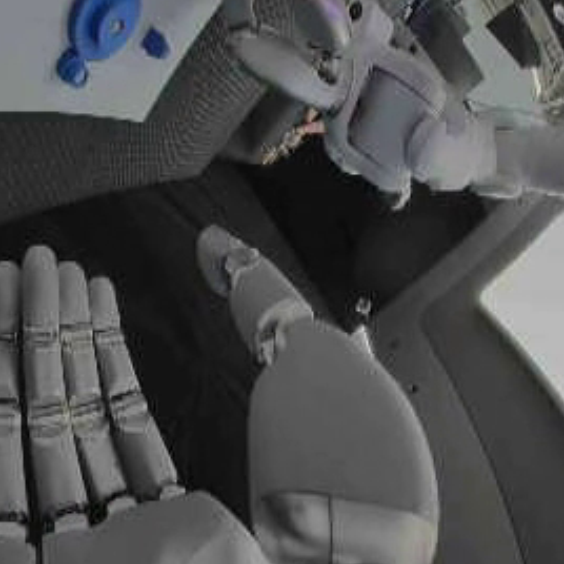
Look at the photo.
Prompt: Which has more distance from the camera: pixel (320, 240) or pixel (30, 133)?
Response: Pixel (320, 240).

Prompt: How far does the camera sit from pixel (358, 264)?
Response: 243cm.

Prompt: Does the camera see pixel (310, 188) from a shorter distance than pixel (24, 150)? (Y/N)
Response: N.

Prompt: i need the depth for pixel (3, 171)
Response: 16cm.

